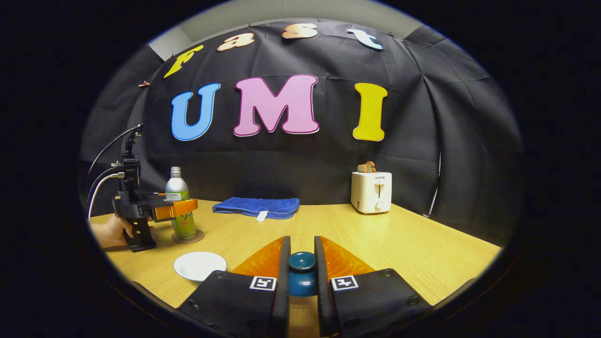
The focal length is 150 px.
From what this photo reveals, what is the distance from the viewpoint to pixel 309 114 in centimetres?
59.1

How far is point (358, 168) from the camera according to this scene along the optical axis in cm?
65.8

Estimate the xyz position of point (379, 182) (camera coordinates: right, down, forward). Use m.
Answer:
(0.270, 0.037, 0.472)

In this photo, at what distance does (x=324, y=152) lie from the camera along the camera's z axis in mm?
644

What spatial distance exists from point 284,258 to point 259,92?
0.68m

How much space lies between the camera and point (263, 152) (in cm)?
63.5

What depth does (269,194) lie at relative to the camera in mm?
689

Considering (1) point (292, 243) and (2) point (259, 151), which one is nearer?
(1) point (292, 243)

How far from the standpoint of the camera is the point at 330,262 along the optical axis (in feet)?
0.29

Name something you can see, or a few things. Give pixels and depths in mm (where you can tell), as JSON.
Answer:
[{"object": "dark blue teacup lid", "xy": [302, 272], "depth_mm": 90}, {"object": "water bottle", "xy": [178, 197]}, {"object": "white round dish", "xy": [200, 265]}, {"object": "folded blue towel", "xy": [255, 206], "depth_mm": 597}, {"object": "wooden table", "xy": [422, 253]}, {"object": "white toaster", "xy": [372, 192], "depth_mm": 484}]

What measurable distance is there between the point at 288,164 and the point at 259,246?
42.6 cm

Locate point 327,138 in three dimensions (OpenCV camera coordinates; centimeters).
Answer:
(11.3, -16.9, 62.6)

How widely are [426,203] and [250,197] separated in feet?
2.99

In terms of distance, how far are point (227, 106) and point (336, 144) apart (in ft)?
1.76

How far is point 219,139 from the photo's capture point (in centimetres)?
60.6

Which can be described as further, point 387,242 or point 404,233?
point 404,233

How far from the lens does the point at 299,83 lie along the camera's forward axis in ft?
1.81

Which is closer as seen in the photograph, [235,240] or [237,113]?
[235,240]
